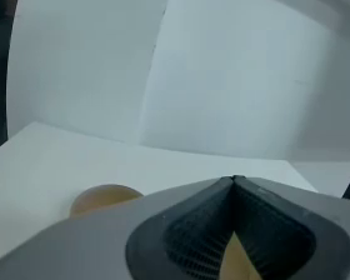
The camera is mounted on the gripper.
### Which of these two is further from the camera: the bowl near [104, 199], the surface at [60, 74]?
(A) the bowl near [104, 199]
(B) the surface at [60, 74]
(B) the surface at [60, 74]

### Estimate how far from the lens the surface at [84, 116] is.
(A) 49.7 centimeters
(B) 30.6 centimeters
(A) 49.7 centimeters

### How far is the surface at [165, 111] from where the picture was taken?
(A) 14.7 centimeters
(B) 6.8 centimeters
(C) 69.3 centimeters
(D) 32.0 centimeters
(C) 69.3 centimeters

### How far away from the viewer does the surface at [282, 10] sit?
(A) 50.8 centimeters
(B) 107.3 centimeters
(A) 50.8 centimeters

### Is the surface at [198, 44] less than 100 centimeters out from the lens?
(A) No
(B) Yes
(B) Yes

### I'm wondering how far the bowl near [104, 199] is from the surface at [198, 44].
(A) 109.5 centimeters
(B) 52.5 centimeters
(B) 52.5 centimeters

